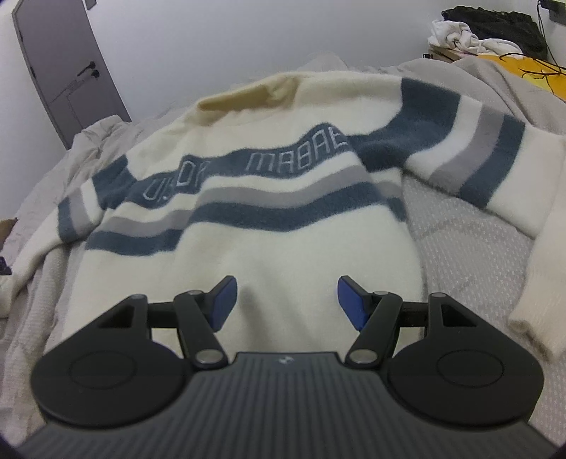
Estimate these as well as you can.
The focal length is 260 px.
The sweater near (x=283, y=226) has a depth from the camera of 230 millimetres.
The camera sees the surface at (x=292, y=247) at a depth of 211 millimetres.
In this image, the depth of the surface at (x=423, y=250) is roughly 202 millimetres.
